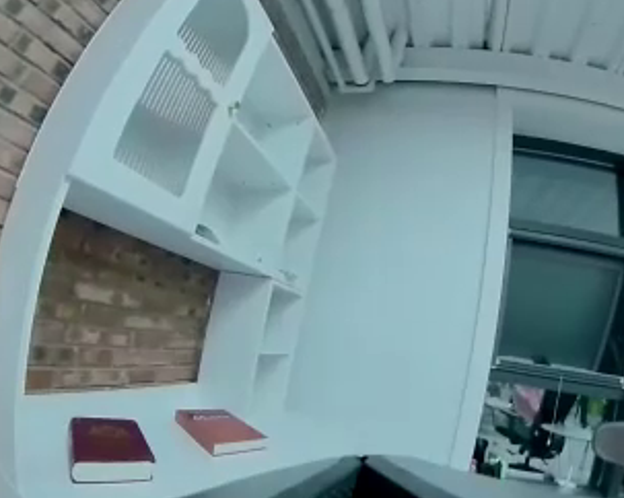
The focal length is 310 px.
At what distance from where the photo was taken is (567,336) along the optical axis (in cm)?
137.4

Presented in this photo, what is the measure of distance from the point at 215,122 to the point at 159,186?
0.212 m

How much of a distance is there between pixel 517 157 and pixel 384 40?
1175 mm

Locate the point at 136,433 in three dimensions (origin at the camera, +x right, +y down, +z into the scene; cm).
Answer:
(-41.0, 39.9, 59.1)

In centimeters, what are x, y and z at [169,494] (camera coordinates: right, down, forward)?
(-27.9, 43.9, 44.9)

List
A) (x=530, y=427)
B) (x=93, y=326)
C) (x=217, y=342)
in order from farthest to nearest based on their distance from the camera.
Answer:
1. (x=530, y=427)
2. (x=217, y=342)
3. (x=93, y=326)

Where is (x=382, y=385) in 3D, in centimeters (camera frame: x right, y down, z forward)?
(32.2, 64.1, 133.6)

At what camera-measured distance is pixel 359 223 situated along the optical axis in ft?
5.328

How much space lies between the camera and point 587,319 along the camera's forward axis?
1.355 m

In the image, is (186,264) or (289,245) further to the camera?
(289,245)

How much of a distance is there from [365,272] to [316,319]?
1.138 ft

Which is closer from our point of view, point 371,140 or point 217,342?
point 217,342

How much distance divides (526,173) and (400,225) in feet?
3.408

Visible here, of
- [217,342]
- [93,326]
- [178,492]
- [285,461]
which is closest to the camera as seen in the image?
[178,492]

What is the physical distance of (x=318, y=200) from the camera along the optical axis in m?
1.393

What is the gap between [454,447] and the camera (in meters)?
1.135

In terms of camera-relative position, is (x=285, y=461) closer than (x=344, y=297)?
Yes

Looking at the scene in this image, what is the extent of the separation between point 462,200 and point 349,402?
1166 mm

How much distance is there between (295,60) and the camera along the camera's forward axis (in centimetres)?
159.4

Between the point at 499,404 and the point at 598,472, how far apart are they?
2.542 feet

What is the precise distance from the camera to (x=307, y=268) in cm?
130.9

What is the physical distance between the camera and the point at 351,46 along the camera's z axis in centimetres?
146.4

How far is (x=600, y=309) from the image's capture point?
4.400 ft
